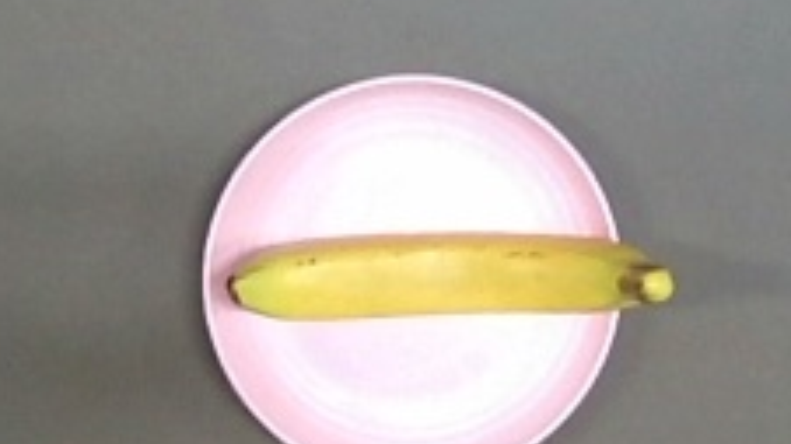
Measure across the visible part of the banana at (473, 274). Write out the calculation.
True size ≈ 19.8 cm
Opposite edges: (229, 281), (669, 269)
Size in the image = √((669 - 229)² + (281 - 269)²) = 440 px
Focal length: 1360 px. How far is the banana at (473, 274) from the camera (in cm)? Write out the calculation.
Depth = focal length · true size / size in the image = 1360 · 19.8 / 440 = 61.2 cm
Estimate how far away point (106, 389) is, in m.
0.662
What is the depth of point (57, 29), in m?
0.643
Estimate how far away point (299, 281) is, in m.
0.600
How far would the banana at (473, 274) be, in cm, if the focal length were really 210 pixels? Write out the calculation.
Depth = focal length · true size / size in the image = 210 · 19.8 / 440 = 9.4 cm
